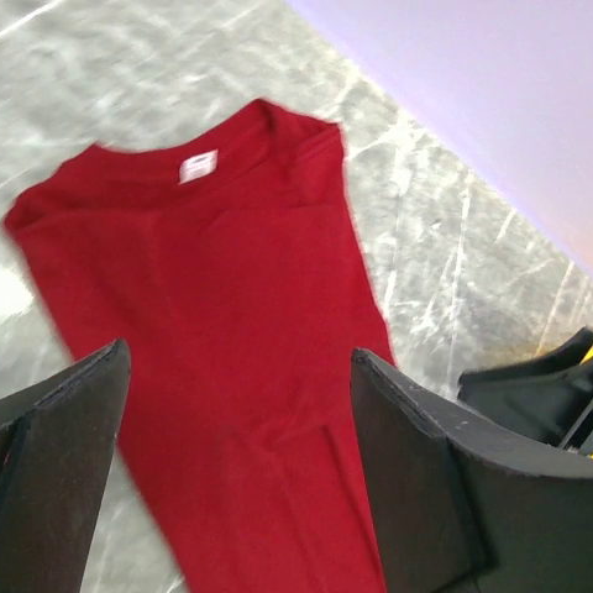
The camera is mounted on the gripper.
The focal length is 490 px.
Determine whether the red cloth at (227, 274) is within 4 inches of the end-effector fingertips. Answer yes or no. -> no
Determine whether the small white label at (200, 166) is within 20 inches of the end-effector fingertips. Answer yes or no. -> yes
